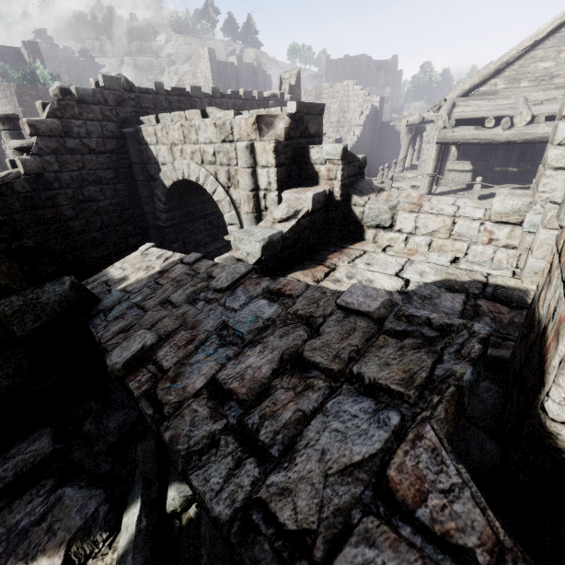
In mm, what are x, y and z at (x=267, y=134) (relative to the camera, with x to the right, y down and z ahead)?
(-324, -3143, 6244)

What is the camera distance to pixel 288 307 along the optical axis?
1944 mm

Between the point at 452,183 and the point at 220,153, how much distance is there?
9.84 meters

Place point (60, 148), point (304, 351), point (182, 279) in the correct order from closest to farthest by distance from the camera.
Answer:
point (304, 351) < point (182, 279) < point (60, 148)

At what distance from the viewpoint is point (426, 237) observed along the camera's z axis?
6.10 m

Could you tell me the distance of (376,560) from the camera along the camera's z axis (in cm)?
82

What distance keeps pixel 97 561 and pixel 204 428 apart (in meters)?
1.52

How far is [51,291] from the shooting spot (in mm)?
2830

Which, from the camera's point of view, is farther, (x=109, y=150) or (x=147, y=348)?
(x=109, y=150)

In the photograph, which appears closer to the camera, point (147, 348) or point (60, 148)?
point (147, 348)

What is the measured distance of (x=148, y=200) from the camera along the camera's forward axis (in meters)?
9.41

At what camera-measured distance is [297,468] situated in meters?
1.09

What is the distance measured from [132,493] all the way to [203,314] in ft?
4.51

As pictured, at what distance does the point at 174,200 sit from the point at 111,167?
1.91 meters

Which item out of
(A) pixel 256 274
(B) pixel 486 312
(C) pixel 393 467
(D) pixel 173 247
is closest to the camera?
(C) pixel 393 467

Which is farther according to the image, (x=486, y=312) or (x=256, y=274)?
(x=486, y=312)

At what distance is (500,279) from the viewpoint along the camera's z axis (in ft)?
16.3

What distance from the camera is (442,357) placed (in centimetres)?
125

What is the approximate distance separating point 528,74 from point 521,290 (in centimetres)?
1021

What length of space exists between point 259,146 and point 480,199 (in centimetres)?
831

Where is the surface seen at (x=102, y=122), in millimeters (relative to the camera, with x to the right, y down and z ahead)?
(-5042, -4476, 8267)

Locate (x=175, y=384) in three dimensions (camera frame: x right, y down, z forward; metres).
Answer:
(-0.63, 0.59, 1.73)

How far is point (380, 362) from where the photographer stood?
134cm
